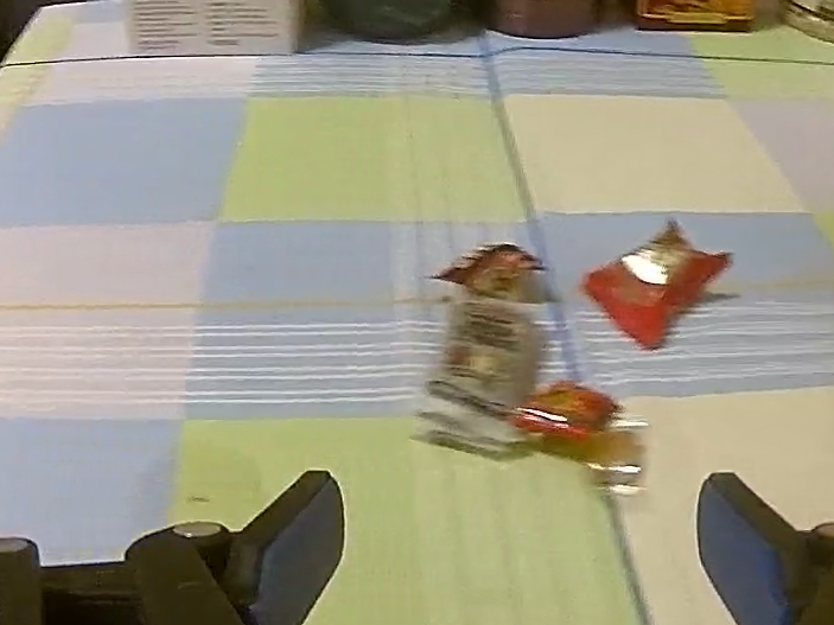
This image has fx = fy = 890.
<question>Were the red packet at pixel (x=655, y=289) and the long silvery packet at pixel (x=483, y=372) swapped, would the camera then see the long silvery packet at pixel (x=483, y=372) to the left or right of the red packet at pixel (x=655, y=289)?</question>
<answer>right</answer>
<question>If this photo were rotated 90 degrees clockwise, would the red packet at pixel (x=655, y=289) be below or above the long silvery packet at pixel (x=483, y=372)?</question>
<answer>below</answer>
